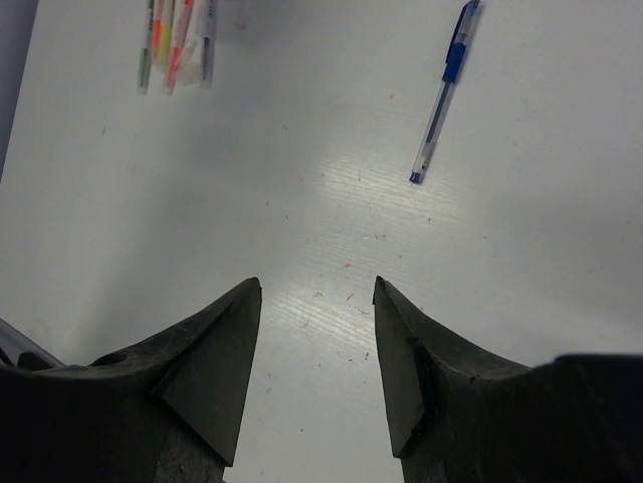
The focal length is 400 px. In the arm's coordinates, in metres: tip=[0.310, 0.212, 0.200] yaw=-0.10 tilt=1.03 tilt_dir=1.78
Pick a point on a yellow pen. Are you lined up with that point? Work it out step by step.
Yellow pen: at (166, 45)
Going straight down, the gripper lands at: (431, 280)
Error right in the picture ≈ -0.299 m
Error up in the picture ≈ 0.270 m
Picture right, in the arm's axes = (cos(yaw), sin(yaw)) = (cos(-0.10), sin(-0.10)) = (0.995, -0.100)
Picture up, in the arm's axes = (-sin(yaw), cos(yaw)) = (0.100, 0.995)
Move = error right × picture right + error up × picture up = -0.299 × (0.995, -0.100) + 0.270 × (0.100, 0.995) = (-0.271, 0.299) m
Target = tip + move = (0.310, 0.212) + (-0.271, 0.299) = (0.039, 0.511) m
Length of the move = √((-0.271)² + 0.299²) = 0.404 m
Lined up (within 0.02 m)? 0.404 ≥ 0.02, so no
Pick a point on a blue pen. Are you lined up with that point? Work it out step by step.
Blue pen: at (460, 37)
Going straight down, the gripper lands at: (431, 280)
Error right in the picture ≈ 0.029 m
Error up in the picture ≈ 0.191 m
Picture right, in the arm's axes = (cos(yaw), sin(yaw)) = (cos(-0.10), sin(-0.10)) = (0.995, -0.100)
Picture up, in the arm's axes = (-sin(yaw), cos(yaw)) = (0.100, 0.995)
Move = error right × picture right + error up × picture up = 0.029 × (0.995, -0.100) + 0.191 × (0.100, 0.995) = (0.048, 0.187) m
Target = tip + move = (0.310, 0.212) + (0.048, 0.187) = (0.358, 0.399) m
Length of the move = √(0.048² + 0.187²) = 0.193 m
Lined up (within 0.02 m)? 0.193 ≥ 0.02, so no
